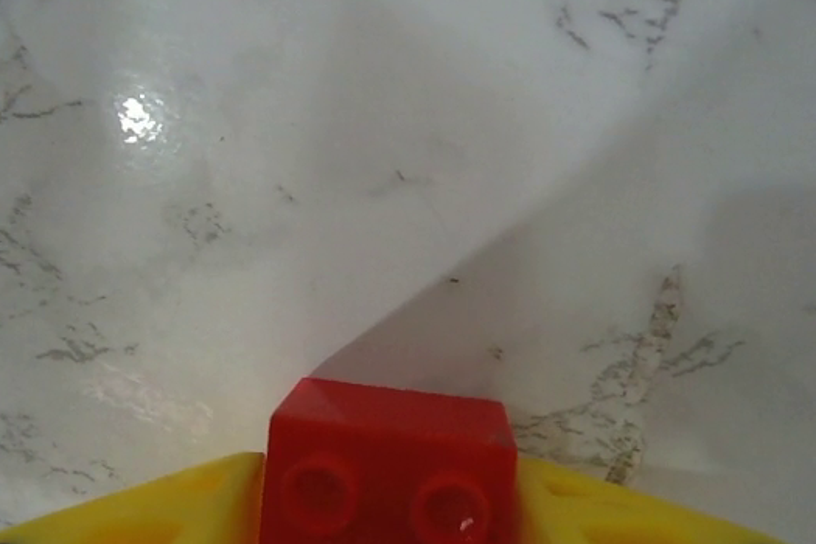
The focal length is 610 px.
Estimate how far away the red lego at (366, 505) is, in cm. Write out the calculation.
True size ≈ 3.2 cm
Edge pixels: (264, 497), (513, 517)
Size in pixels = √((513 - 264)² + (517 - 497)²) = 250 px
Depth = focal length · true size / size in pixels = 610 · 3.2 / 250 = 7.8 cm
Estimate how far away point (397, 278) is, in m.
0.094
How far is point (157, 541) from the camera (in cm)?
7.1
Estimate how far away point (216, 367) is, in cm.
9.7
